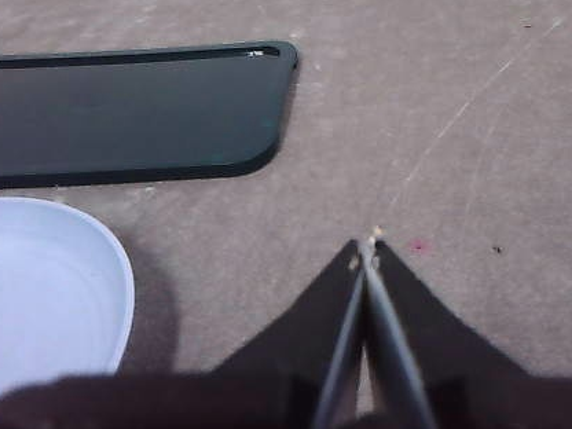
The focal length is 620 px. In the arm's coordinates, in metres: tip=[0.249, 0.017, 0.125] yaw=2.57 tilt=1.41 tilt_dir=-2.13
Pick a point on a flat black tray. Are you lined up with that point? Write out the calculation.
Flat black tray: pixel (106, 112)
Spot straight below the gripper: below the picture
Gap right in the picture ≈ -0.177 m
Gap up in the picture ≈ 0.263 m
Picture right, in the arm's axes = (cos(yaw), sin(yaw)) = (cos(2.57), sin(2.57)) = (-0.841, 0.541)
Picture up, in the arm's axes = (-sin(yaw), cos(yaw)) = (-0.541, -0.841)
Move = gap right × picture right + gap up × picture up = -0.177 × (-0.841, 0.541) + 0.263 × (-0.541, -0.841) = (0.007, -0.317) m
Goal = tip + move = (0.249, 0.017) + (0.007, -0.317) = (0.256, -0.300) m
Length of the move = √(0.007² + (-0.317)²) = 0.317 m
Lined up (within 0.02 m)? 0.317 ≥ 0.02, so no
